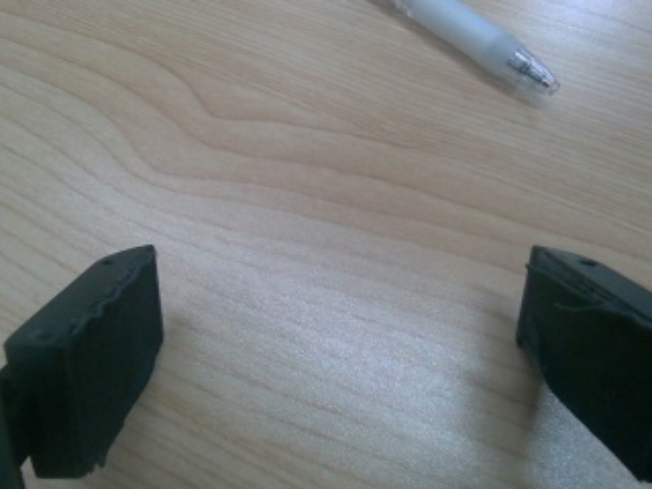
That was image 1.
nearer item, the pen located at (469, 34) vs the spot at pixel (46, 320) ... the spot at pixel (46, 320)
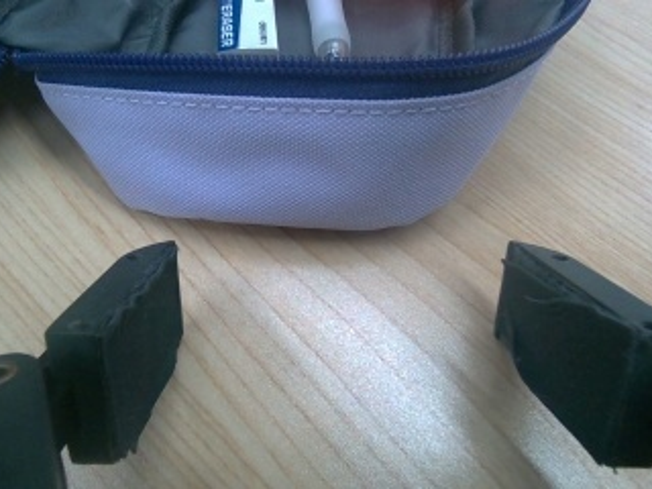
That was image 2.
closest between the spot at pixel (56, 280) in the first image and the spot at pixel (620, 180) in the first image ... the spot at pixel (56, 280) in the first image
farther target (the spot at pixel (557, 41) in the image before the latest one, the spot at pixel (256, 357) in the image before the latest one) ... the spot at pixel (557, 41) in the image before the latest one
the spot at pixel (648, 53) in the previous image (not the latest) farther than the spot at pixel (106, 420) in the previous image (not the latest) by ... 8.8 cm
